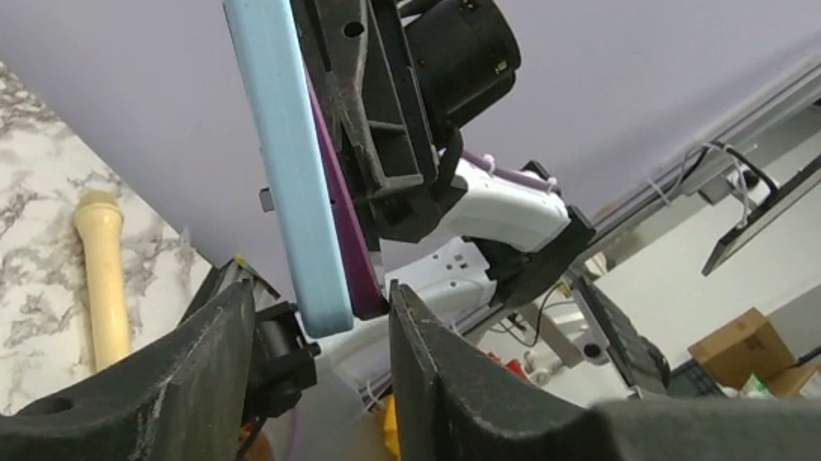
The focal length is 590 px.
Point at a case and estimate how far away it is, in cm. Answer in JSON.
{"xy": [280, 113], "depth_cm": 12.5}
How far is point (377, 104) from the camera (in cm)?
24.0
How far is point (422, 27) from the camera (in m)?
0.323
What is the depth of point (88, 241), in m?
0.598
